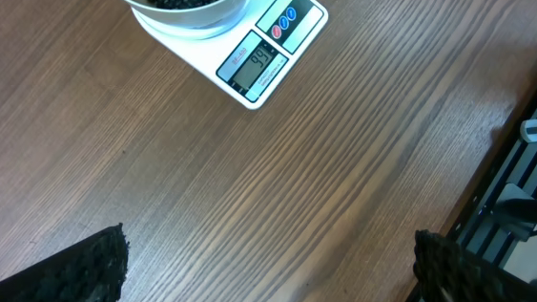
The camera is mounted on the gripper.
In the end effector's frame, what displacement reaches the scale at (245, 50)? Answer in mm. Reply in plain English. Answer: My fingers reach the scale at (245, 50) once I move 36 millimetres left, 6 millimetres up and 280 millimetres forward.
Gripper needs to go left or right to reach the bowl at (191, 20)? Reply in plain English. Answer: From the hand's current position, the bowl at (191, 20) is to the left.
How far does the hand have to reach forward to get level with the bowl at (191, 20)? Answer in mm. Reply in plain English. Answer: In the gripper's forward direction, the gap from the tips to the bowl at (191, 20) measures 232 millimetres.
